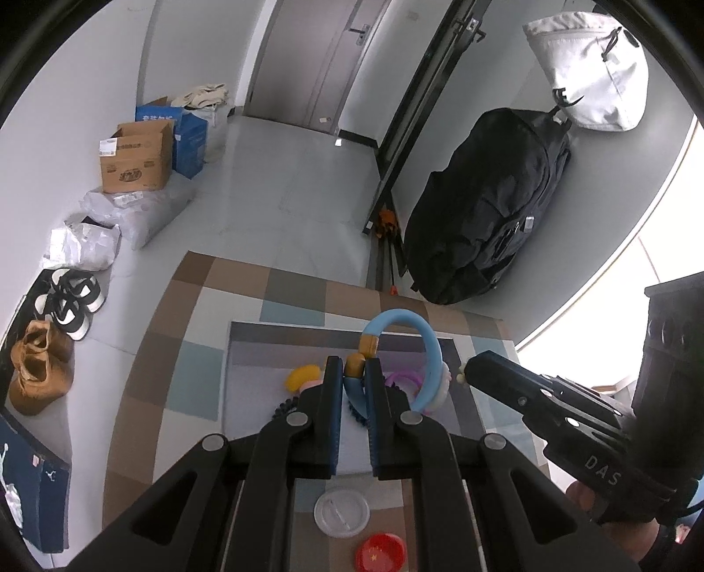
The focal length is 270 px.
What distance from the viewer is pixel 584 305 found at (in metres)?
0.349

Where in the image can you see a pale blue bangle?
(429, 352)

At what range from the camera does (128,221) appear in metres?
0.640

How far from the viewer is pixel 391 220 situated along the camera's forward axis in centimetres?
115.0

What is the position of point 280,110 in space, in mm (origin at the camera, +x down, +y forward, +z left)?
(-1618, 1843, 598)

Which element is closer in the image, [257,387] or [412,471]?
[412,471]

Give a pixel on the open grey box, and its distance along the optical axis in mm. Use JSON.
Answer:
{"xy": [246, 352], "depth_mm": 189}

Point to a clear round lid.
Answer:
[342,512]

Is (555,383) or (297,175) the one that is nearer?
(555,383)

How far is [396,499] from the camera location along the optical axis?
6.77 inches

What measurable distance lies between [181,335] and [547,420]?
25.5cm

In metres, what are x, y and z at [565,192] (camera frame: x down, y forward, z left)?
(-0.200, 0.354, -0.396)

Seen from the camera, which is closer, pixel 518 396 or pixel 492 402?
pixel 518 396

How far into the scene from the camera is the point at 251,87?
1.646 metres

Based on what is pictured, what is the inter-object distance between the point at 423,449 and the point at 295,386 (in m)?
0.146

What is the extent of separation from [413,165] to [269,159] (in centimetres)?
81.8

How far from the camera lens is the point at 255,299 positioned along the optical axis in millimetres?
253

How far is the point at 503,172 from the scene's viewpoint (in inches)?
14.32

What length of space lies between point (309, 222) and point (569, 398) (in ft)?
3.583

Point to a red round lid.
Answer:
(380, 552)

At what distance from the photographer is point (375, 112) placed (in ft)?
6.218

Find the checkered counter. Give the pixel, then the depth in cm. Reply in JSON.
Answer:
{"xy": [185, 308], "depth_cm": 21.6}
